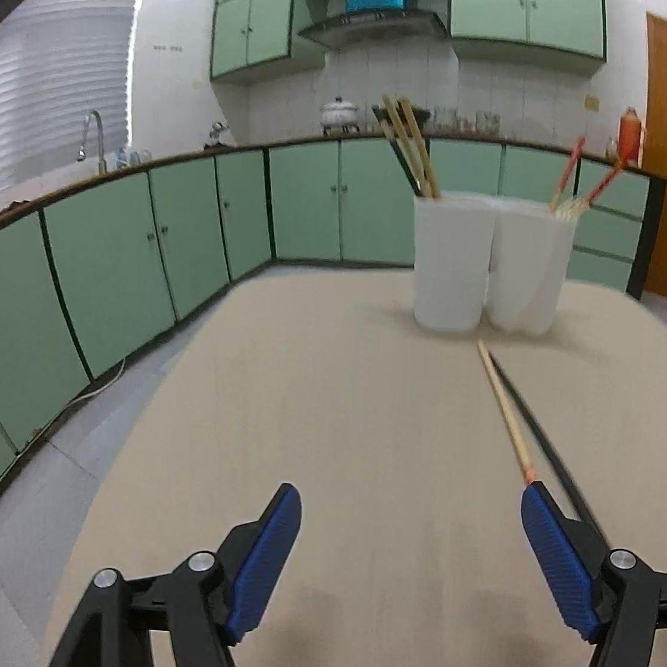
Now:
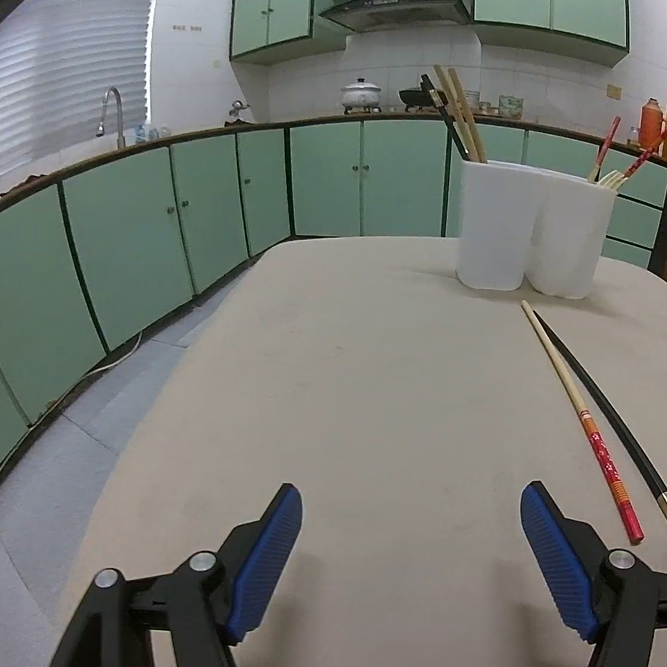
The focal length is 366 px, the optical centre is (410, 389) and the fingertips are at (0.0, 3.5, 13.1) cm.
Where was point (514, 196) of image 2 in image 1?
[466, 233]
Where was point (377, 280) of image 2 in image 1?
[333, 322]
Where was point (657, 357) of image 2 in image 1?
[618, 393]
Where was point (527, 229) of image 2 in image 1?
[483, 265]
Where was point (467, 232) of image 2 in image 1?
[421, 271]
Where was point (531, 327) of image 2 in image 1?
[485, 371]
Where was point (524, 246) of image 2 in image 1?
[481, 280]
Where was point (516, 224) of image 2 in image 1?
[470, 262]
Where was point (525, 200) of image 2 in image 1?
[477, 237]
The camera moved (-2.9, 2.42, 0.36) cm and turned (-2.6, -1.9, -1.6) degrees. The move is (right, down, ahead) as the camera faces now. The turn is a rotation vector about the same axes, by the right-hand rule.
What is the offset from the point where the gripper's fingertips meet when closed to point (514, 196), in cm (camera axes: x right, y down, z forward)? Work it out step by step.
Match in image 1: (466, 233)
Lens distortion: too large to triangulate
Depth ≈ 27.4 cm
Right of the camera ≈ 9.0 cm
Down from the camera ≈ -16.7 cm
From the fingertips = (right, down, depth) - fingertips = (9.0, -16.7, 27.4) - (0.0, 3.5, 13.1) = (9.0, -20.2, 14.3) cm
Between the fingers? no
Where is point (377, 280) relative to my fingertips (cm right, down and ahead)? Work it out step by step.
Match in image 1: (333, 322)
Lens distortion: small
With the camera's turn undone = (333, 322) rotated by (2.6, 1.9, 1.6) degrees = (347, 303)
Disparity in x = 347 - 377 = -30 px
Pixels from centre = 347 - 410 = -63 px
Depth = (focal length * move right - pixels from centre * move ahead) / disparity = (366 * (-2.9) - (-63) * 0.36) / (-30) = (-1061.4 - (-22.68)) / (-30) = -1038.72 / (-30) = 34.6 cm
Right of the camera ≈ -3.2 cm
Down from the camera ≈ -10.7 cm
From the fingertips = (right, down, depth) - fingertips = (-3.2, -10.7, 34.6) - (0.0, 3.5, 13.1) = (-3.2, -14.2, 21.5) cm
Between the fingers? no
